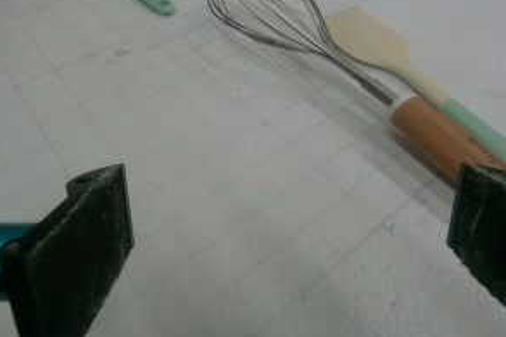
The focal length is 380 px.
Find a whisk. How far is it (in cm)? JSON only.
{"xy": [249, 7], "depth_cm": 26.7}
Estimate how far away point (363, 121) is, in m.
0.196
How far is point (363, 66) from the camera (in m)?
0.225
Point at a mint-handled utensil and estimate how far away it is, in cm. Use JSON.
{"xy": [363, 37], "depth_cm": 24.2}
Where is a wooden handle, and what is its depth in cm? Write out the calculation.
Pixel: (427, 127)
Opposite edges: (435, 163), (462, 130)
Apparent size = sqrt((462 - 435)^2 + (163 - 130)^2) = 43 px
True size: about 1.9 cm
Depth = focal length * true size / apparent size = 380 * 1.9 / 43 = 16.8 cm
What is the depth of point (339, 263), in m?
0.150
